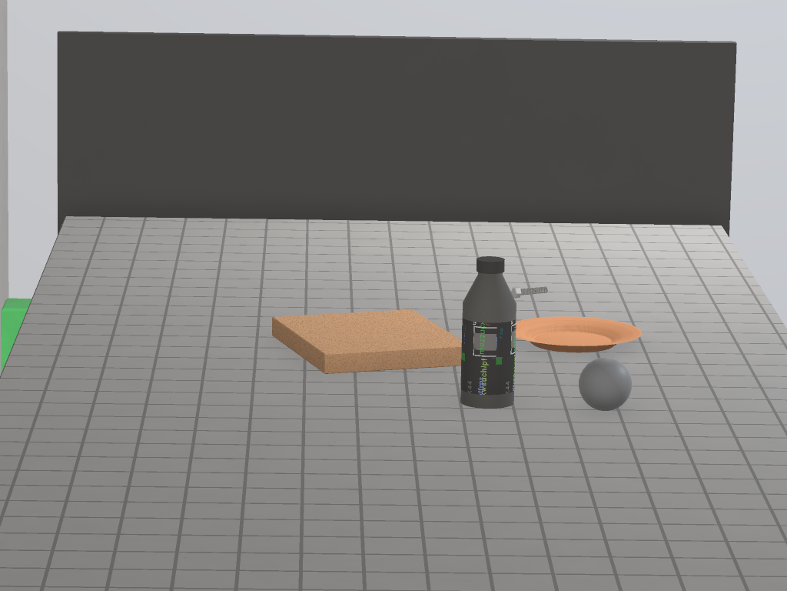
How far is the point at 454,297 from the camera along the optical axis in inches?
162.48

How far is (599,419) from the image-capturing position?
11.568 feet

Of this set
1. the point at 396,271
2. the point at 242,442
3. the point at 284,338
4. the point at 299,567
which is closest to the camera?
the point at 299,567

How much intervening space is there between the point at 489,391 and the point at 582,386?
0.325 ft

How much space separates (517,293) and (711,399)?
54.6cm

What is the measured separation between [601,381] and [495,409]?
0.119m

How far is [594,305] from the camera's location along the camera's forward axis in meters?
4.097

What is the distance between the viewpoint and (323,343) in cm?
375.5

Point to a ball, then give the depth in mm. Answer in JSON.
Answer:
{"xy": [605, 384], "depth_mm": 3533}

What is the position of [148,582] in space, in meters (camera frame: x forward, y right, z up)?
(2.917, -0.213, -0.250)

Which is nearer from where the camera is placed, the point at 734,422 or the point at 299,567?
the point at 299,567

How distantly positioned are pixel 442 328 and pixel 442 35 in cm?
350.2

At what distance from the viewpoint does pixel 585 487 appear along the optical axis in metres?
3.256

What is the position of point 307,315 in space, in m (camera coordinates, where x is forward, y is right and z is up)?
(3.898, -0.101, -0.024)

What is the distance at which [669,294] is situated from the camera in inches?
164.13

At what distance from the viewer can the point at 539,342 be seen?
150.23 inches

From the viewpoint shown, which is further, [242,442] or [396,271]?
[396,271]

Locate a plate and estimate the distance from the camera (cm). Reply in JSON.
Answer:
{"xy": [575, 333], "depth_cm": 391.8}

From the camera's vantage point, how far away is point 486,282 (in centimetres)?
355.0
